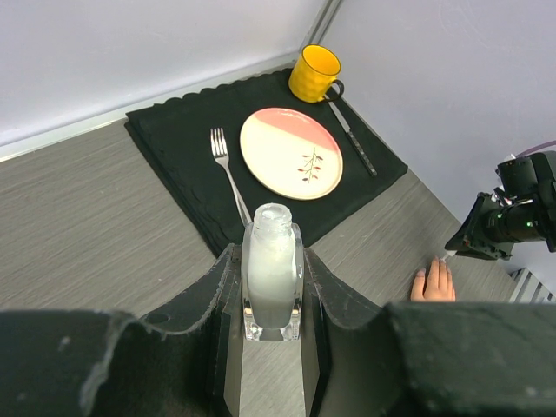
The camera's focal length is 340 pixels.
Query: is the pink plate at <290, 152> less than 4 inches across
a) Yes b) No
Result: b
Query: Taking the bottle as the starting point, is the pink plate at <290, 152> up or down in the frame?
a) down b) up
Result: b
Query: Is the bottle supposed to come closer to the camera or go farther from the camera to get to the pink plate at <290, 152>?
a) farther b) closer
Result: a
